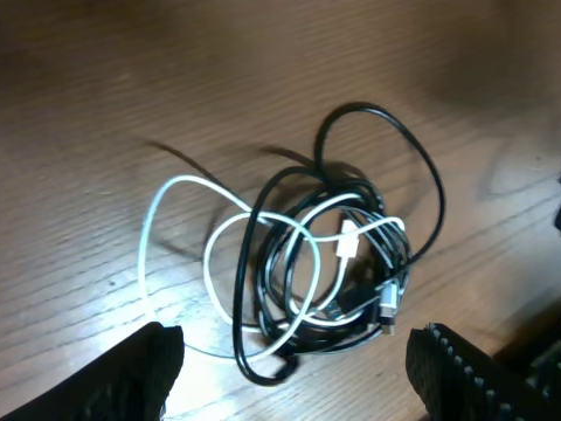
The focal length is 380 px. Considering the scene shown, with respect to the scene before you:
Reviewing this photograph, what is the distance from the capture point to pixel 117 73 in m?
0.196

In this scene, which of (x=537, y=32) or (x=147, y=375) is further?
(x=537, y=32)

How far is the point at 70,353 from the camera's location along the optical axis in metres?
0.208

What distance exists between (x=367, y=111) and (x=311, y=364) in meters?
0.181

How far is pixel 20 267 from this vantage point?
0.193 metres

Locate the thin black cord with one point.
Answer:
[371, 111]

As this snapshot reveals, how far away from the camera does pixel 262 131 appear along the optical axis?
0.230 m

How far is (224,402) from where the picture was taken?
248mm

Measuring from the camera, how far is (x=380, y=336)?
0.957 feet

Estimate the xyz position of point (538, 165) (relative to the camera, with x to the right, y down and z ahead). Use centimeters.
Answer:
(23.7, -4.1, 33.6)

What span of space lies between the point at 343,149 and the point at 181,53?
0.115 m

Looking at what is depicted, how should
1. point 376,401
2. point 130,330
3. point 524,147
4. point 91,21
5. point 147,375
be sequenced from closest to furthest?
point 147,375 < point 91,21 < point 130,330 < point 376,401 < point 524,147

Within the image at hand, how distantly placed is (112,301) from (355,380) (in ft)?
0.613

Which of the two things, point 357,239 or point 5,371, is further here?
point 357,239

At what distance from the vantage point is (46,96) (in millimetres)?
186

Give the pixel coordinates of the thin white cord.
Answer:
(180,180)

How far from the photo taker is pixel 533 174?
335mm

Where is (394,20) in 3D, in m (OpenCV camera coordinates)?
(0.078, -0.129, 0.254)

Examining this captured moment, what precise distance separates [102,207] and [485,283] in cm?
31.3
